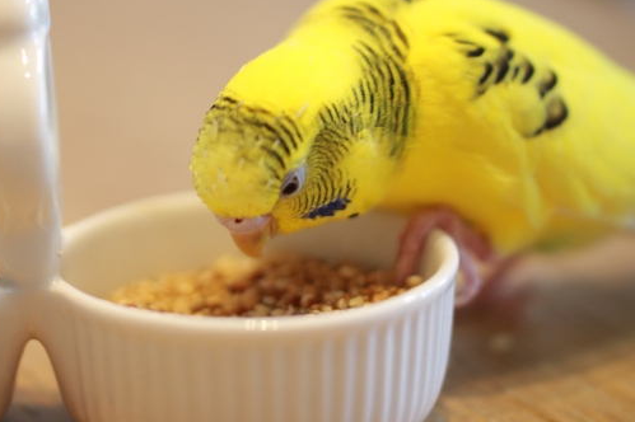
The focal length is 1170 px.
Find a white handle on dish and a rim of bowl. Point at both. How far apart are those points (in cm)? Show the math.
White handle on dish: at (22, 129), depth ~ 18.8 cm
Rim of bowl: at (260, 322), depth ~ 18.8 cm
Gap in the image plane ~ 4.9 cm
Depth gap = 18.8 - 18.8 = 0.0 cm
Distance = sqrt(gap in the image plane**2 + depth gap**2) = sqrt(4.9**2 + 0.0**2) = 4.9 cm
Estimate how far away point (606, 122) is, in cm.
24.7
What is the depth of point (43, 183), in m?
0.192
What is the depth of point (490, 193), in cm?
23.8
